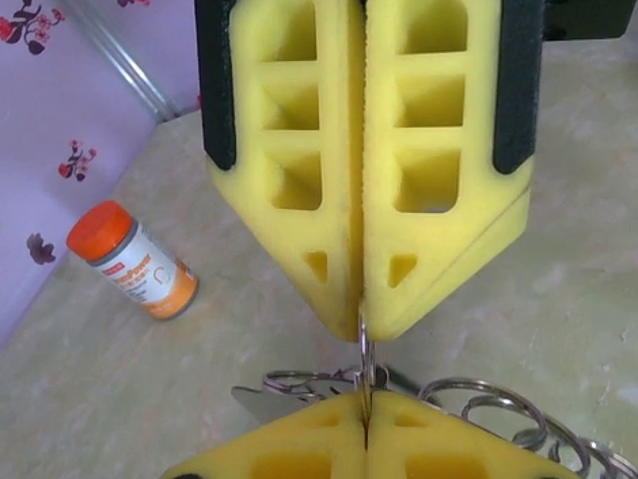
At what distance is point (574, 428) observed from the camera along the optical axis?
0.26 meters

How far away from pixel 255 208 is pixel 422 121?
32mm

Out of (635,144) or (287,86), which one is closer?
(287,86)

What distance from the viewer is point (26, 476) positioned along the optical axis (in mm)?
453

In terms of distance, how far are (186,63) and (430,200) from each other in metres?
0.83

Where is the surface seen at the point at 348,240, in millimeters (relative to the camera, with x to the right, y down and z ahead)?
(5, 0, 87)

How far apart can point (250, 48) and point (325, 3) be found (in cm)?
1.5

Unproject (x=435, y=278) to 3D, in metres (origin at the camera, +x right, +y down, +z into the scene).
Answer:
(0.019, 0.006, 0.084)

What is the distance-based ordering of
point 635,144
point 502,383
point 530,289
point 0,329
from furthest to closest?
point 0,329, point 635,144, point 530,289, point 502,383

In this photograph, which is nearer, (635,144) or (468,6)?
(468,6)

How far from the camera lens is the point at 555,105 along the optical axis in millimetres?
422

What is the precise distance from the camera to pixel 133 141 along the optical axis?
2.833 feet

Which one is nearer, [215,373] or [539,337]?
[539,337]

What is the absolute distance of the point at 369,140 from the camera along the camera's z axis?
8.4cm

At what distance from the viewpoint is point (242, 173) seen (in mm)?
93

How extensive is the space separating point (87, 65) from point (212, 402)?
24.45 inches

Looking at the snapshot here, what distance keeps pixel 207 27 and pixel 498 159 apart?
0.178 feet

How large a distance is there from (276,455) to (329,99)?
2.10 inches

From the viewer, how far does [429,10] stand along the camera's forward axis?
0.08 metres

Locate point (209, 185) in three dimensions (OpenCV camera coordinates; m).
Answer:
(-0.128, -0.065, 0.640)

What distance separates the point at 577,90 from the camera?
0.42 m

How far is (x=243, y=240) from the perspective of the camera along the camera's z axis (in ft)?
1.72

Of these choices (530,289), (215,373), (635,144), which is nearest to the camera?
(530,289)
